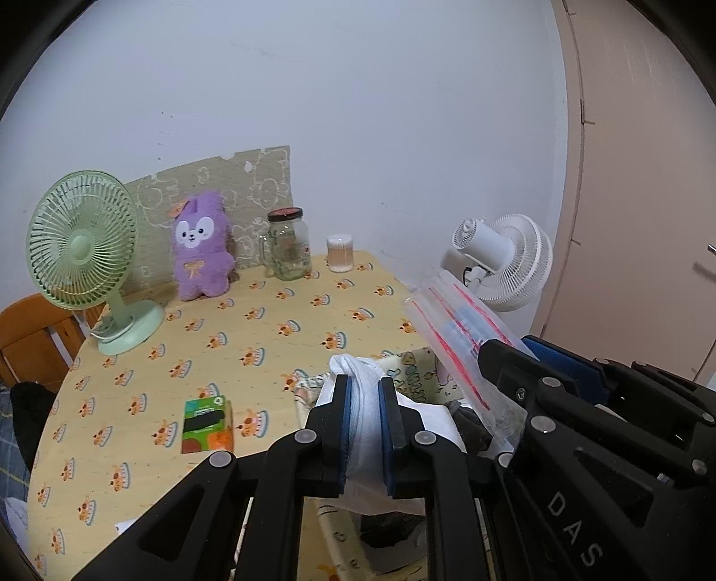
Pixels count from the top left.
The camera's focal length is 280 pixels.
deeper of the green tissue pack located at (207,425) and the yellow tablecloth located at (251,331):
The yellow tablecloth
distance from camera to the bag located at (457,322):
5.6 inches
the yellow patterned fabric bin located at (416,371) z distance from camera:
8.7 inches
the point at (263,251) vs the purple plush bunny located at (202,250) nearer camera:
The purple plush bunny located at (202,250)
the point at (550,287) or the point at (238,223) farther away:
The point at (550,287)
spatial distance the small cup located at (340,254) to the bag located at (457,322):
17.8 inches
shallower of the small cup located at (340,254) and the point at (547,305):
The small cup located at (340,254)
est. distance the yellow patterned fabric bin located at (416,371) to the point at (271,127):
22.6 inches
